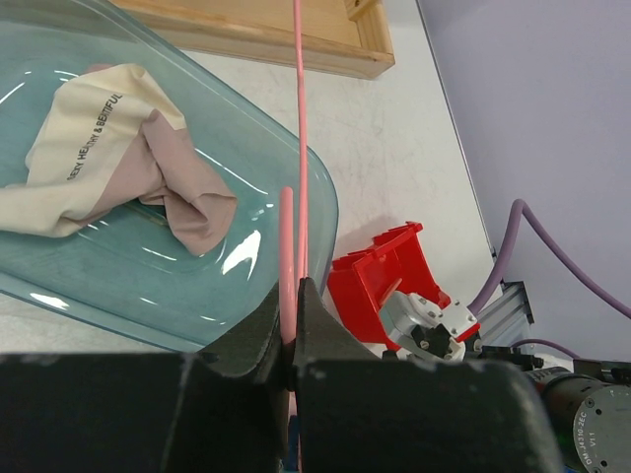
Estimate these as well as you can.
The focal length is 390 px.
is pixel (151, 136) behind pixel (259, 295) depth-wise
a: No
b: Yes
a

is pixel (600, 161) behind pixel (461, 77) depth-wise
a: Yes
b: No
b

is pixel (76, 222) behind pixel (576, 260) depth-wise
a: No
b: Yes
a

